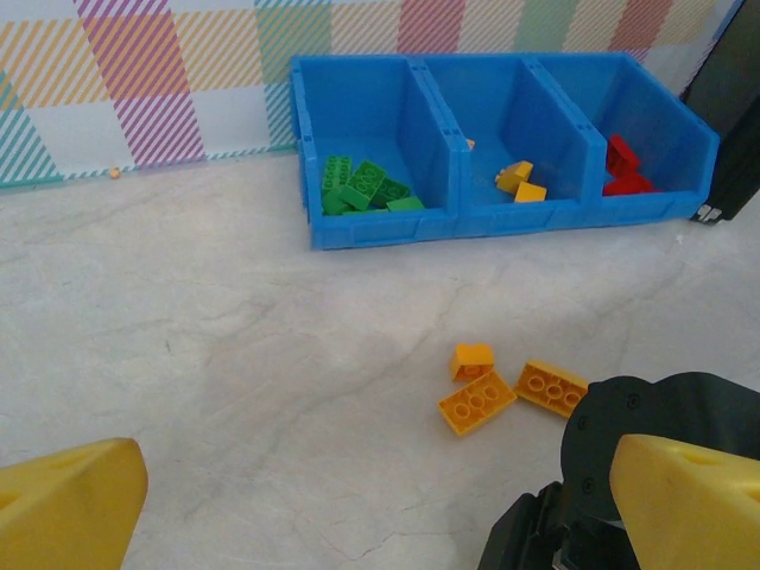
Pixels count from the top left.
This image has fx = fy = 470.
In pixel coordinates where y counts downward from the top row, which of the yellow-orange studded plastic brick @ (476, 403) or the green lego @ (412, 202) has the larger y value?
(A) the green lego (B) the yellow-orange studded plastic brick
(B)
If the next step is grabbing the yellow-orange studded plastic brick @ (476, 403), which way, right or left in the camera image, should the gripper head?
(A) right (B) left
(A)
